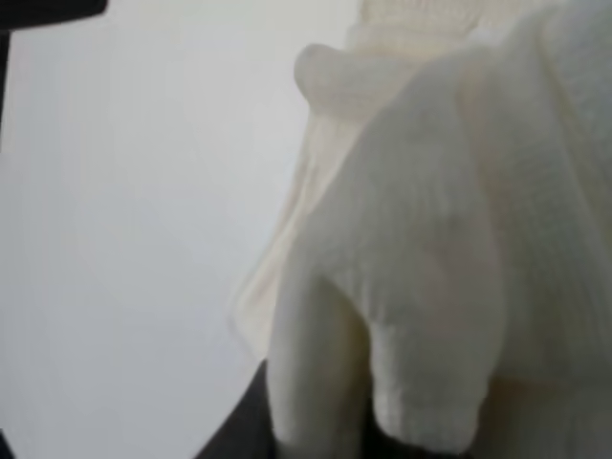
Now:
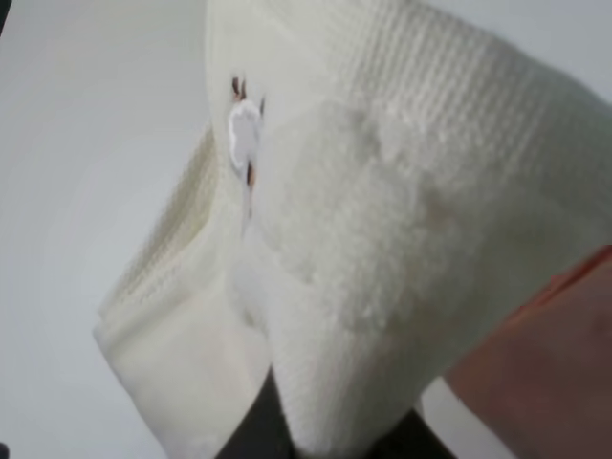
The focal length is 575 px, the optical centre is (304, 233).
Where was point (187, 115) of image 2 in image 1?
out of view
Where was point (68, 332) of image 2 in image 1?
[180, 15]
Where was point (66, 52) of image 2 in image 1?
out of view
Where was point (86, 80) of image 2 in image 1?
out of view
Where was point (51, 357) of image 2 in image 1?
[159, 66]
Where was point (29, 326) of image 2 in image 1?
[126, 38]
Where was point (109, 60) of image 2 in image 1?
out of view
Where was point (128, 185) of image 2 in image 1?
out of view
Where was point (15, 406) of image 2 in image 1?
[118, 160]
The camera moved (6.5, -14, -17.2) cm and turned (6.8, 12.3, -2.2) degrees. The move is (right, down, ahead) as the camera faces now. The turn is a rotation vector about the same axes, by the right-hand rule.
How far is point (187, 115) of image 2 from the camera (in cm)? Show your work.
Same point in image 1: out of view, so can't triangulate
Depth by eye ≈ 37.5 cm
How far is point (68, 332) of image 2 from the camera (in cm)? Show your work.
Same point in image 1: (180, 15)
Lens distortion: small
Without the rotation = (180, 15) rotated by (-6.8, -12.3, 2.2) degrees = (58, 71)
Shift in y = 71 − 332 = -261 px
Pixels from centre = 71 − 233 = -162 px
Depth = (focal length × move down − pixels from centre × move ahead) ÷ shift = (575 × (-14) − (-162) × (-17.2)) ÷ (-261) = (-8050 − 2786.4) ÷ (-261) = -10836.4 ÷ (-261) = 41.5 cm
